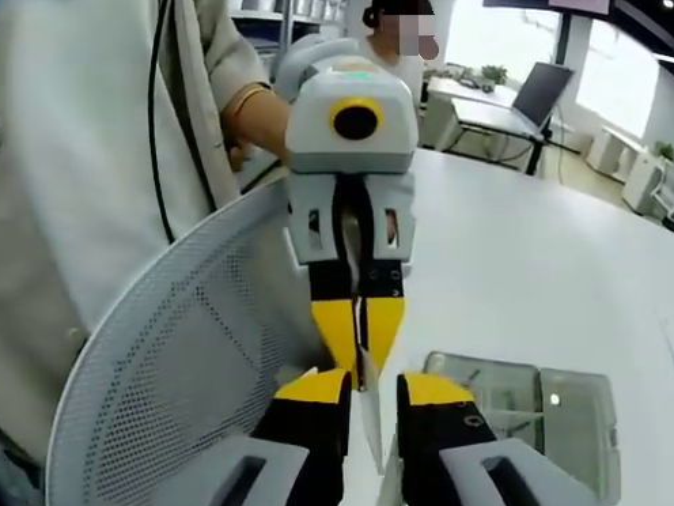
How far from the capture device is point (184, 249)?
0.633 ft

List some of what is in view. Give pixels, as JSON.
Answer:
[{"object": "divider", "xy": [371, 434]}]

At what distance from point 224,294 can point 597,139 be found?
16.526 feet

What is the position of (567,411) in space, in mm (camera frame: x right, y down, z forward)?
(220, 163, 183)

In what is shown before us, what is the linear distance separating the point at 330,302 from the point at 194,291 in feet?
0.398

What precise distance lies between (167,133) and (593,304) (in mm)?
581

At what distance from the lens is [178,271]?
0.189 meters

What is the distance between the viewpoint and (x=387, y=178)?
0.571 feet

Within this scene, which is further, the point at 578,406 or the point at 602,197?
the point at 602,197

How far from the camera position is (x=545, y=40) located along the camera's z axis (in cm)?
253.9

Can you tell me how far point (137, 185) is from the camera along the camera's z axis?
0.173 m

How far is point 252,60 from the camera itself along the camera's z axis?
11.61 inches

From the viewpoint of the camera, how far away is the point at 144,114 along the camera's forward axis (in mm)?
166

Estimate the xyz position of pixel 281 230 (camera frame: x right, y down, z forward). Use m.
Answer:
(-0.053, -0.021, 0.274)

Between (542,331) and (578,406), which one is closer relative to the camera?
(578,406)

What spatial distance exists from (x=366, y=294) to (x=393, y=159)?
0.080 meters

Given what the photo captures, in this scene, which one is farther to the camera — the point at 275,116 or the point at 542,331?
the point at 542,331

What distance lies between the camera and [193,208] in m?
0.232
